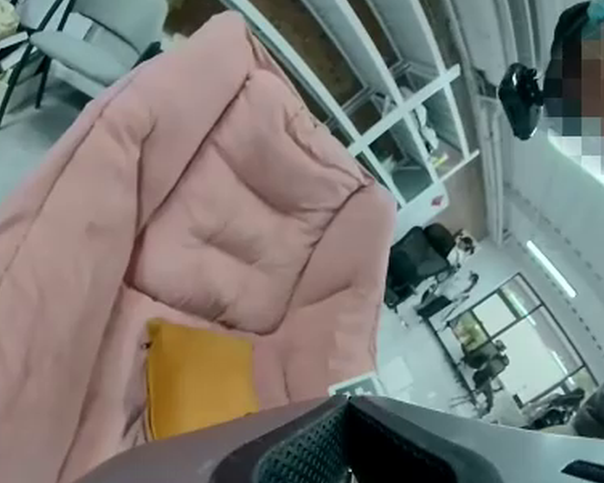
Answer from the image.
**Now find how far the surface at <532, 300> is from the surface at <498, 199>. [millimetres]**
~2530 millimetres

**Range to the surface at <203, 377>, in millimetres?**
~319 millimetres

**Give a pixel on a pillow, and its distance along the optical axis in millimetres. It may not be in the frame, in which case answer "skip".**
<199, 379>, 314 millimetres

